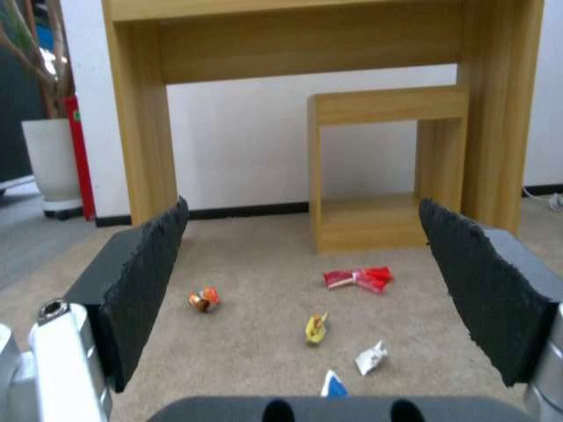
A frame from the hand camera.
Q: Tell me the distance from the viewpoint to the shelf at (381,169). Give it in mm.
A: 1616
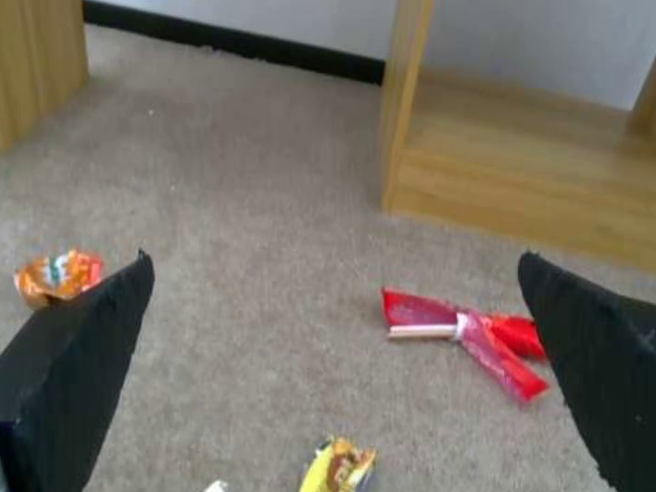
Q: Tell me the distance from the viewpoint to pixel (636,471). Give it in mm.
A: 90
